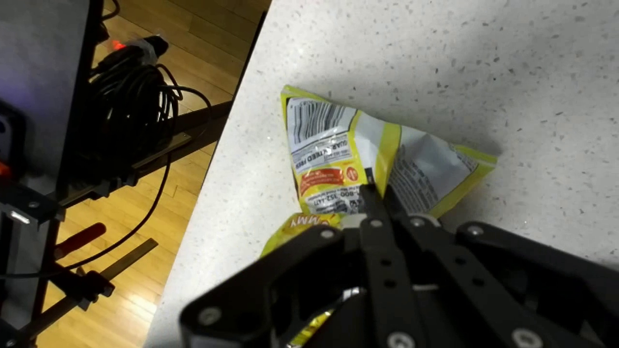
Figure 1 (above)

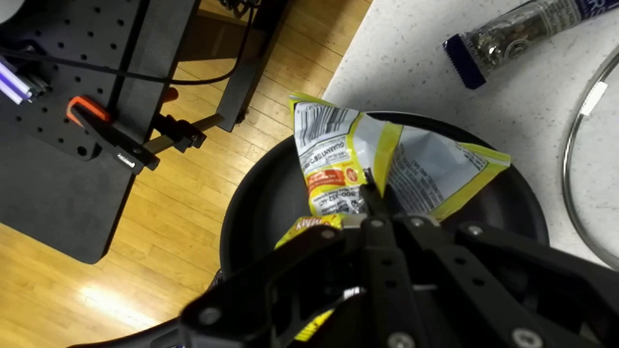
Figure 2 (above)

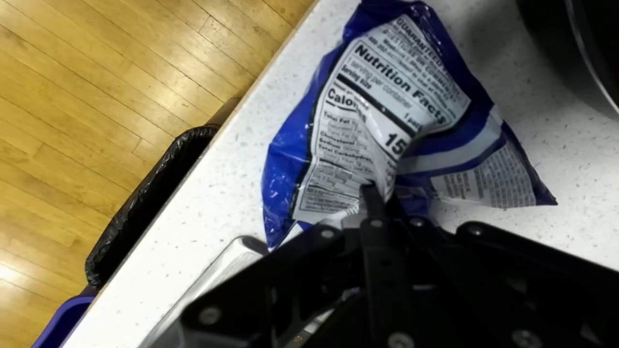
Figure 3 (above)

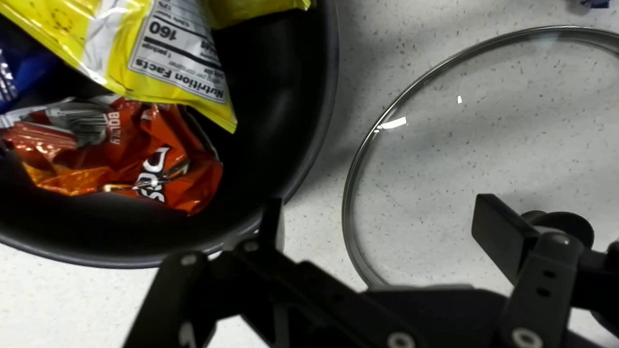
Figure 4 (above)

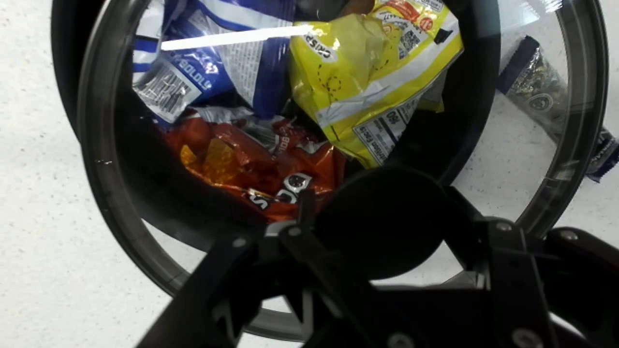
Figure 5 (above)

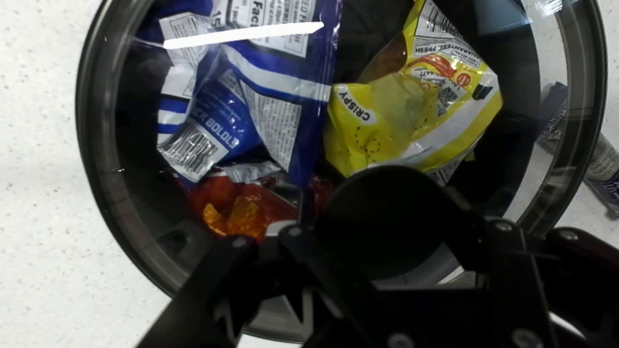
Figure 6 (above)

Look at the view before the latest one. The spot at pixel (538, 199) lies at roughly 23.1 centimetres from the camera.
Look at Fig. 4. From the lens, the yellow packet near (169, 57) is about 16.3 centimetres away.
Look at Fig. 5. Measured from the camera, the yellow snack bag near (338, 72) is 19.8 centimetres away.
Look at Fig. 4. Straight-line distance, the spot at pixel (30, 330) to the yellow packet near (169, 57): 36.1 centimetres.
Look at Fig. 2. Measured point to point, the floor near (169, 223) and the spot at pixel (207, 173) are 27.7 centimetres apart.
